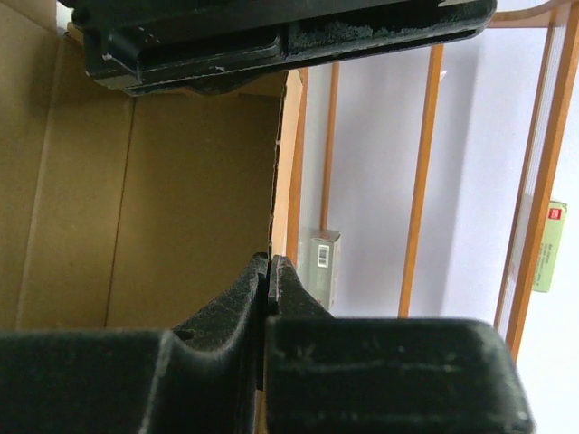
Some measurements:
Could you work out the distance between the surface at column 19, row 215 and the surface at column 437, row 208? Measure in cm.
57.1 centimeters.
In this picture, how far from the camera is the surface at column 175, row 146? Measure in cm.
18.3 centimeters.
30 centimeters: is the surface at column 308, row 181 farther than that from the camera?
Yes.
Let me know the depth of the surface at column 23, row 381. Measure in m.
0.031 meters.
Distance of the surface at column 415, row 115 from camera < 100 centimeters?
Yes.
